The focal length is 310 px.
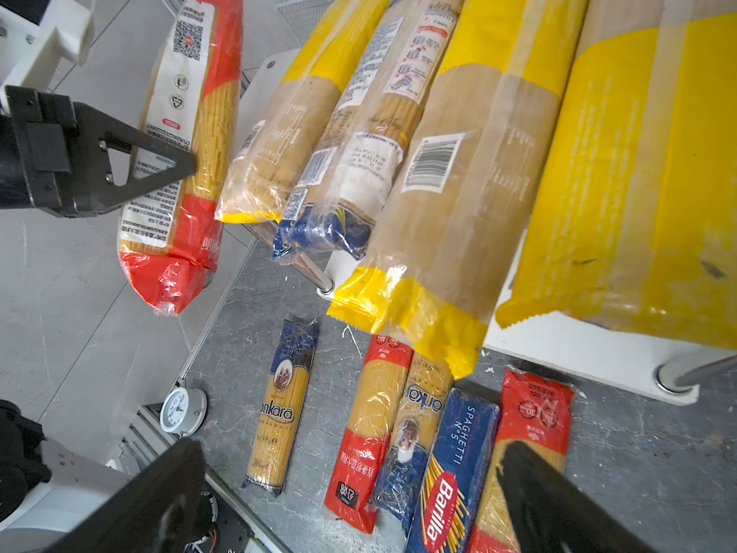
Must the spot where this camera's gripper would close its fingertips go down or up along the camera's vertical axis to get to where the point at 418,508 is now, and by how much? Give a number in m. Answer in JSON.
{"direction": "down", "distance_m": 0.226}

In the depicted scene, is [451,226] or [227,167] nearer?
[451,226]

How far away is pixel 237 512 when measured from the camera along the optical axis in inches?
20.37

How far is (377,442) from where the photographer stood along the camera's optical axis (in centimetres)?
45.4

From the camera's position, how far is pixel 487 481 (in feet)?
1.305

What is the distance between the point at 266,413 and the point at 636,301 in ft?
1.804

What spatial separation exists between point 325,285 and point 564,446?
39.1 centimetres

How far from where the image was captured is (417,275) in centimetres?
14.8

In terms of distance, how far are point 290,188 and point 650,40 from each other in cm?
20.8

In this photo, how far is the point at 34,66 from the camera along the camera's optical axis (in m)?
0.188

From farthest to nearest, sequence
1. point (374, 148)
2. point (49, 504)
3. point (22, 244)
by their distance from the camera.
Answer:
1. point (22, 244)
2. point (49, 504)
3. point (374, 148)

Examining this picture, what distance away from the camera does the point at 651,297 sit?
11.6cm

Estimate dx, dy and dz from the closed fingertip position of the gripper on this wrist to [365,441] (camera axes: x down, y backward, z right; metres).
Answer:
(0.178, -0.365, 0.000)

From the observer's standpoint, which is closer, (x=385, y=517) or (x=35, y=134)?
(x=35, y=134)

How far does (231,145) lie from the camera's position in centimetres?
27.4

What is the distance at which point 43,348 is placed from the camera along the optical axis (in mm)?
538

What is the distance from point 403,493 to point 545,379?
0.233m

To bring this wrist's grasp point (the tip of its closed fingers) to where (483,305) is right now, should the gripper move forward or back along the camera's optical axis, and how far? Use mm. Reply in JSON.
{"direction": "forward", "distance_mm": 57}

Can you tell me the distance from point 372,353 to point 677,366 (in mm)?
356

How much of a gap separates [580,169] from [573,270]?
1.91 inches

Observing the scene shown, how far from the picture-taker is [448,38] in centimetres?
22.7

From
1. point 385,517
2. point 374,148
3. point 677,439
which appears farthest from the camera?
point 385,517

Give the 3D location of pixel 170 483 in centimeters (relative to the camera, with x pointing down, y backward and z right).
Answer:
(4.7, -7.2, -4.8)

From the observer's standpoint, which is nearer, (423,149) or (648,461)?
(423,149)

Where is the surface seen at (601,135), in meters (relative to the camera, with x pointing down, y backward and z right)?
(-0.060, -0.147, 0.105)

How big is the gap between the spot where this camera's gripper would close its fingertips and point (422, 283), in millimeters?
78

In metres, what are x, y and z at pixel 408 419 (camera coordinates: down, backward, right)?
(0.193, -0.451, 0.056)
